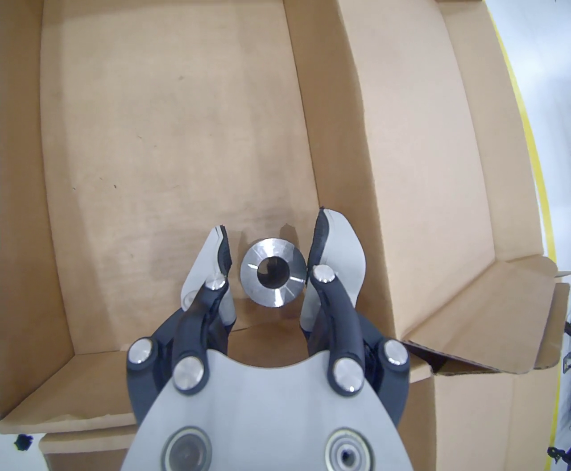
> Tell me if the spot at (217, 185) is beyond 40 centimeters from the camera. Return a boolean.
False
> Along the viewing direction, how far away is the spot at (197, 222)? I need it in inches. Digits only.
6.4
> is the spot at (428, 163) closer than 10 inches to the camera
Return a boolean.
True
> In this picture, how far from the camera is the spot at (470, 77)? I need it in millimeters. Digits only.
218
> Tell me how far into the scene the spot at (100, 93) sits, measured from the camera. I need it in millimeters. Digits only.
153
